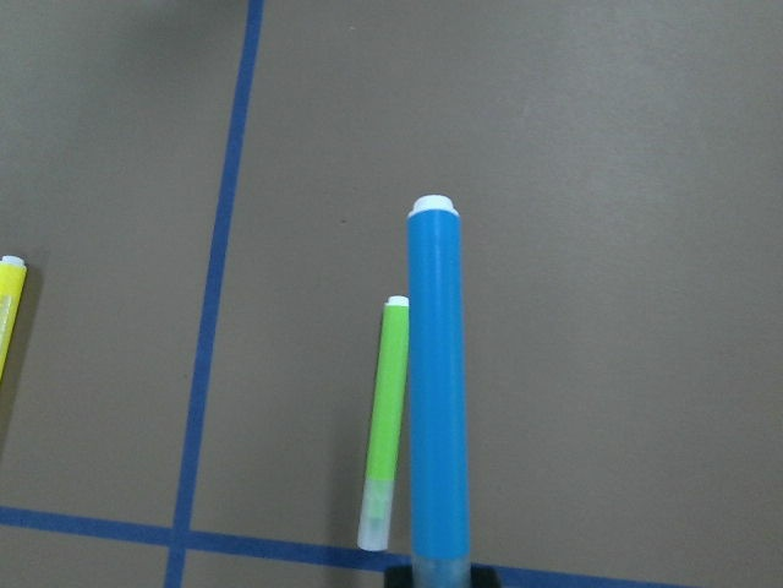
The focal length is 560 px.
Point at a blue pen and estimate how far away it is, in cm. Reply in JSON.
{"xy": [438, 446], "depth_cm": 14.8}
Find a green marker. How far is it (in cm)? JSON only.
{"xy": [393, 354], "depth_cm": 30.4}
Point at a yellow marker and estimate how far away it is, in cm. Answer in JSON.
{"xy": [12, 266], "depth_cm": 34.0}
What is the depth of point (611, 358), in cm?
30.3
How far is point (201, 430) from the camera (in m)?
0.32
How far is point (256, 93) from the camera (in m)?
0.36
